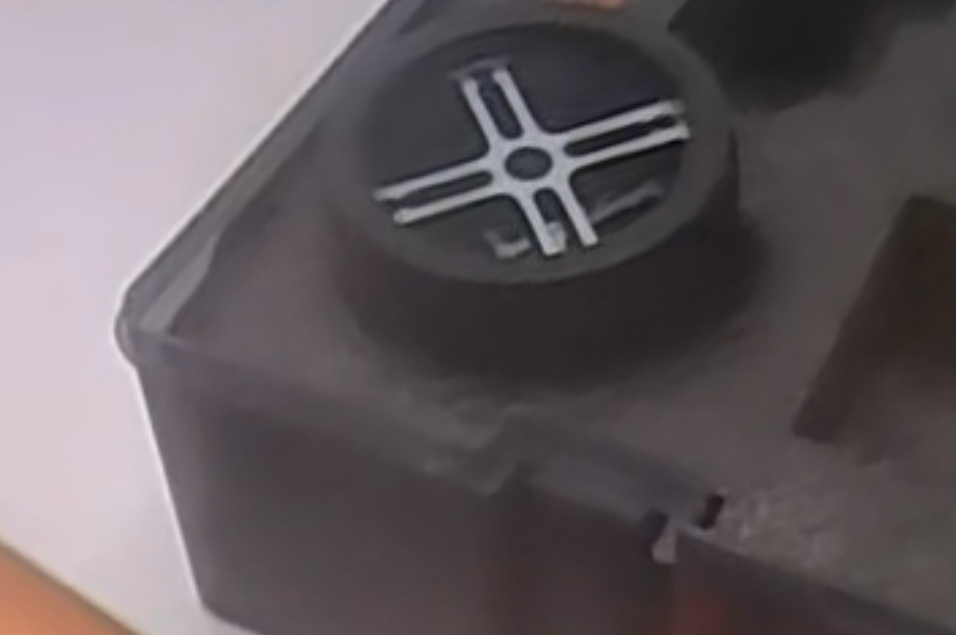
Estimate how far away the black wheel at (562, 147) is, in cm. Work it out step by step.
Opposite edges: (348, 152), (735, 152)
Actual span ≈ 6.3 cm
Apparent span = 735 − 348 = 387 px
Focal length ≈ 1830 px
Depth = focal length × actual span ÷ apparent span = 1830 × 6.3 ÷ 387 = 29.8 cm
